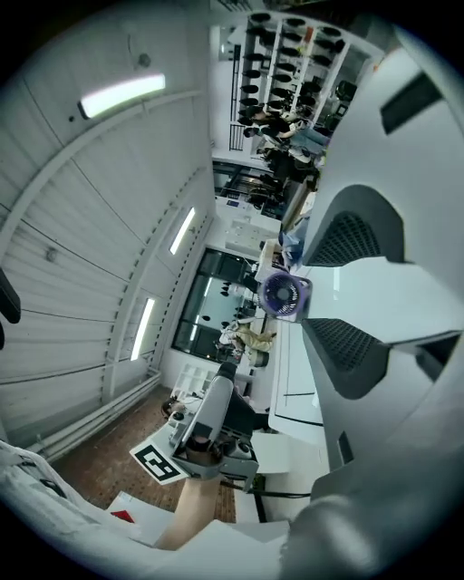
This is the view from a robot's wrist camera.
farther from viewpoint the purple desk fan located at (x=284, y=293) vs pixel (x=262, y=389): pixel (x=262, y=389)
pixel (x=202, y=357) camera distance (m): 3.9
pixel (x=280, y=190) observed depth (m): 4.4
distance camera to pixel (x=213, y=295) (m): 4.3
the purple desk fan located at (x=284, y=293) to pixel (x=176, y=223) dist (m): 3.3
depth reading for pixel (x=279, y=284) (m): 0.5
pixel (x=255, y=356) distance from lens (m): 2.8
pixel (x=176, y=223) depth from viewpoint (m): 2.9
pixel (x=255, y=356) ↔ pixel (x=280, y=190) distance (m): 5.7
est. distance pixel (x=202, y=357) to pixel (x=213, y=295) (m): 2.0
